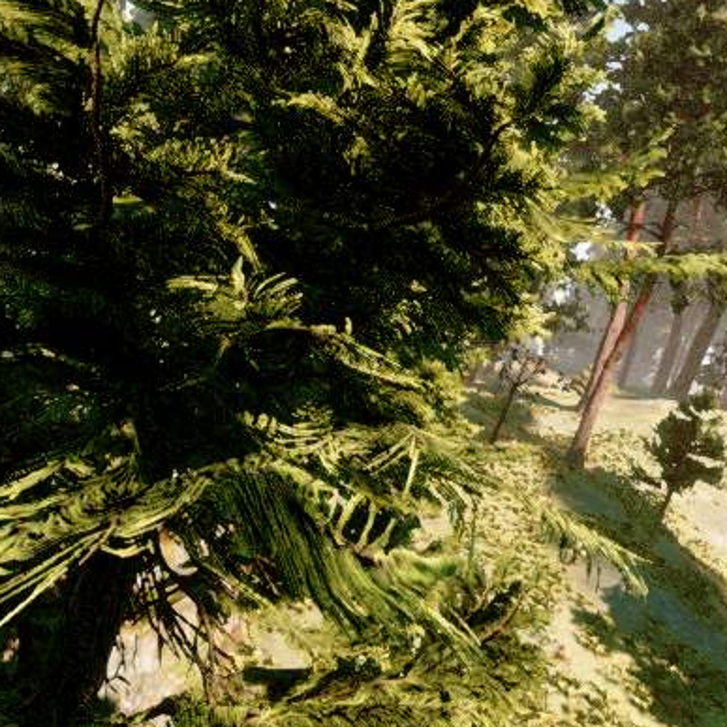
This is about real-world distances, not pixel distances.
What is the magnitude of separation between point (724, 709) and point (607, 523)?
6.89m

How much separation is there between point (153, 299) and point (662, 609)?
1957 cm

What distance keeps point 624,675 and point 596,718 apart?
180 cm

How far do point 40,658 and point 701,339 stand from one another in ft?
165

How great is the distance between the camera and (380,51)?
235 centimetres

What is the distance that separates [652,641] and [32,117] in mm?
19210

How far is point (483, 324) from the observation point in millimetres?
2388

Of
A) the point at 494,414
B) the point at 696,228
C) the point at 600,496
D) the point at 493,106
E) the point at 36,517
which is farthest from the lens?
the point at 696,228

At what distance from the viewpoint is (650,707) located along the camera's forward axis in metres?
15.2

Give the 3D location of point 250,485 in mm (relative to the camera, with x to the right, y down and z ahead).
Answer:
(-293, 299, 1612)

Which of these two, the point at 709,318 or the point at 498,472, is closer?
the point at 498,472

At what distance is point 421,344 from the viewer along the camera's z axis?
3599 mm

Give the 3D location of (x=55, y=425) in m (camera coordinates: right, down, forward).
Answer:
(-2.73, 0.50, 5.40)

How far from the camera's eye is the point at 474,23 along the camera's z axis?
218cm

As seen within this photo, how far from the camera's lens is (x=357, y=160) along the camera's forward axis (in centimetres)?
209

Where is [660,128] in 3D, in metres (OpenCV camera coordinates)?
(12.80, -10.26, 24.98)

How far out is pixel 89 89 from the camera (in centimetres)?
166

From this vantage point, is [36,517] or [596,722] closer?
[36,517]

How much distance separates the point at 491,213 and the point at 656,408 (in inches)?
1642

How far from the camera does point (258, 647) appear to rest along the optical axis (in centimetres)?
1543

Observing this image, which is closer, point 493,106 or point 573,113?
point 493,106

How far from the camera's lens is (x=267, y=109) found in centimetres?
286

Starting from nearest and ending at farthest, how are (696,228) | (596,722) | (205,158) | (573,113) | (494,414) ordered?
(205,158) → (573,113) → (596,722) → (494,414) → (696,228)
